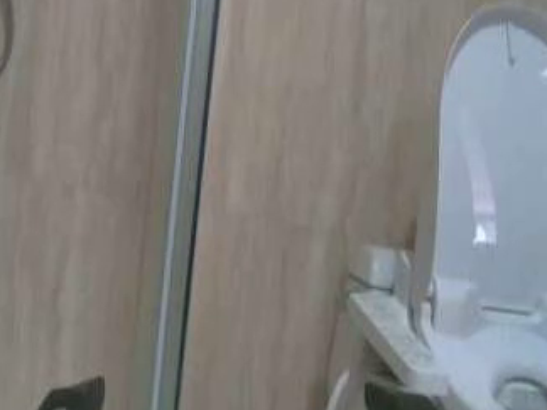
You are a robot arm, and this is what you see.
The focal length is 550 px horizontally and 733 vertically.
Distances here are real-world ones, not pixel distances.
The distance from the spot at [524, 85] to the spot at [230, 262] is 67 centimeters.
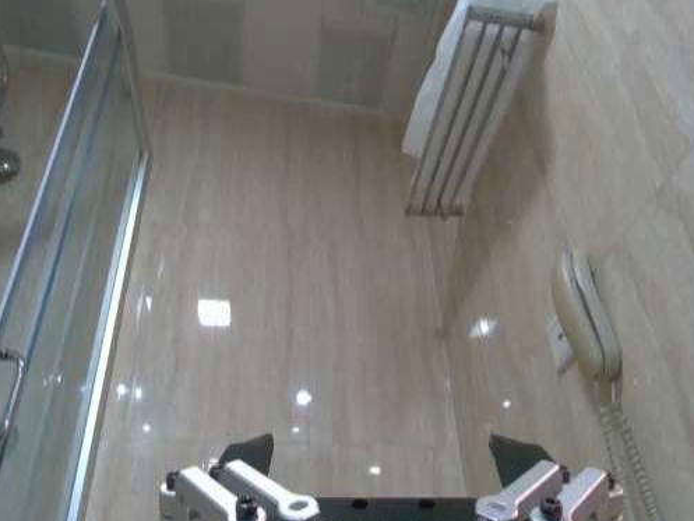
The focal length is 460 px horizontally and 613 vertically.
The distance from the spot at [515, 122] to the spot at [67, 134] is 116 centimeters.
